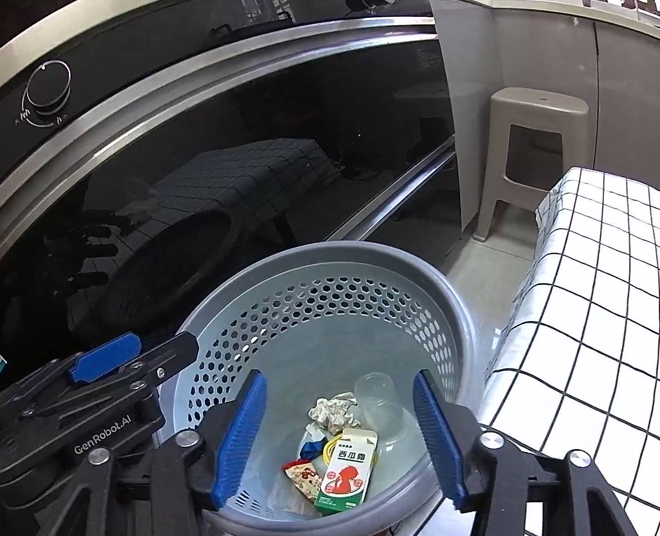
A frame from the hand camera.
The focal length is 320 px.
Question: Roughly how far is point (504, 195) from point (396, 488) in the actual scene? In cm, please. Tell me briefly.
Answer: Just about 88.3 cm.

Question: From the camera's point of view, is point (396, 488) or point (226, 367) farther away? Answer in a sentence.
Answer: Point (226, 367) is further.

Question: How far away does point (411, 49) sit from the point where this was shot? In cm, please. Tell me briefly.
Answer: Somewhere near 46.1 cm.

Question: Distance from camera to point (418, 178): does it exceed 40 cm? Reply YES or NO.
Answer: YES

